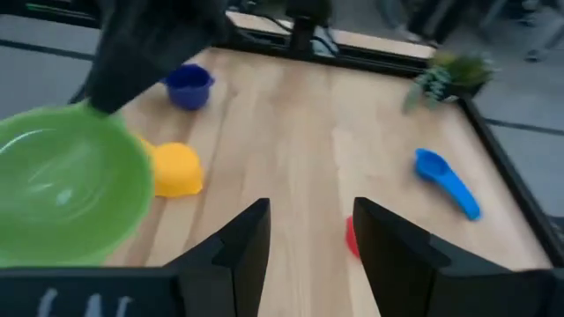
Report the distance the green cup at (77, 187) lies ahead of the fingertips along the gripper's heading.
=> About 3.6 centimeters
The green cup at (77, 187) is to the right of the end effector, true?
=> Nope
